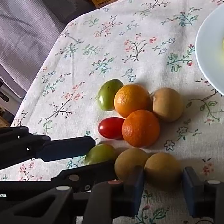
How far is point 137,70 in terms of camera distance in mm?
266

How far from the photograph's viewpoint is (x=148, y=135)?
18.4cm

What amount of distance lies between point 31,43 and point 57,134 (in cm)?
43.2

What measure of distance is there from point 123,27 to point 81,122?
175 mm

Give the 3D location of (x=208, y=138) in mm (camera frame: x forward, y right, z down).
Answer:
(171, 74, 21)

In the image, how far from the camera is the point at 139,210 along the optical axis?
166 millimetres

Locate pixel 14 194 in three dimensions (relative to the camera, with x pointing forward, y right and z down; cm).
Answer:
(13.7, -6.6, 5.2)

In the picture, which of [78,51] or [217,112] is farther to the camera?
[78,51]

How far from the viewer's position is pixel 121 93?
21.0 centimetres

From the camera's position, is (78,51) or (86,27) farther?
(86,27)

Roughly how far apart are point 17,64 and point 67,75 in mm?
377

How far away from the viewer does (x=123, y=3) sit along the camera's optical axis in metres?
0.392

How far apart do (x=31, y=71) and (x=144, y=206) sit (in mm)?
592

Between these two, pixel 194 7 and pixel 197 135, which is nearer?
pixel 197 135

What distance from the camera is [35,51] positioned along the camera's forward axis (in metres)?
0.629

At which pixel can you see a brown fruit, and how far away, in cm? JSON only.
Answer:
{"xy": [163, 170], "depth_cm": 13.5}

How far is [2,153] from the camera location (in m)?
0.177

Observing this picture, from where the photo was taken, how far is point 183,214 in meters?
0.147
